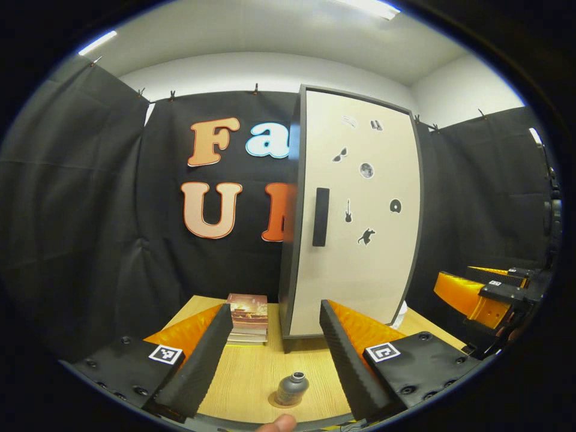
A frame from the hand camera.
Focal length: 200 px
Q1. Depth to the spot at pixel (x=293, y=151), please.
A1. 0.598 m

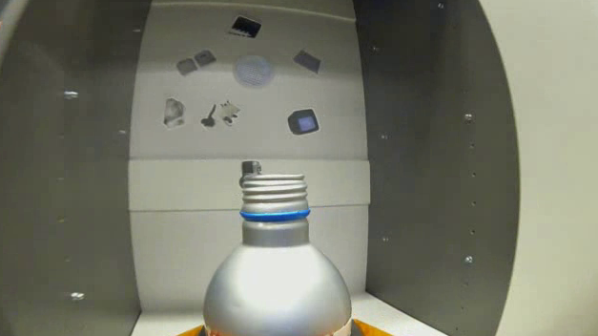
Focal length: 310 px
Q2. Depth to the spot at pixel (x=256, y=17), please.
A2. 0.457 m

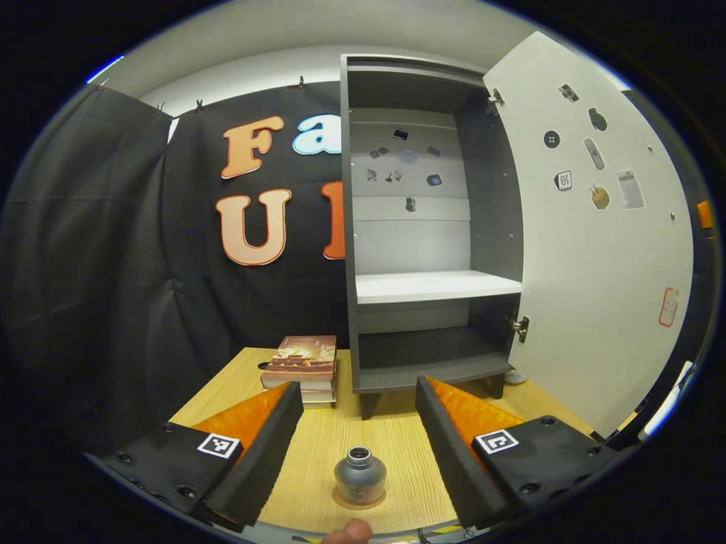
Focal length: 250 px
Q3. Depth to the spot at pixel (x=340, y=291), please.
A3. 0.866 m

